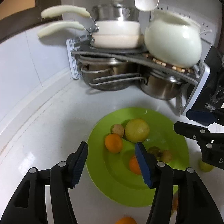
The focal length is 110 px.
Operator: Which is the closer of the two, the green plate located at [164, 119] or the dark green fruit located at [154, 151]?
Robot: dark green fruit
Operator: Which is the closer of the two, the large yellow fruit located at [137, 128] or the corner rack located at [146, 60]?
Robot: large yellow fruit
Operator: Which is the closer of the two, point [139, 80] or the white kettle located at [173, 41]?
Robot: white kettle located at [173, 41]
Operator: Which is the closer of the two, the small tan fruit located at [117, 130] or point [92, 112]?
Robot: small tan fruit located at [117, 130]
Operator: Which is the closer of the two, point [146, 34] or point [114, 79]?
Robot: point [146, 34]
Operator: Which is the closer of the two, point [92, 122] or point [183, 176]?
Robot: point [183, 176]
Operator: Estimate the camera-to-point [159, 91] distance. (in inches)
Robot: 11.5
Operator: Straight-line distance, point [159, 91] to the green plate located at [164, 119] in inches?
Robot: 3.8
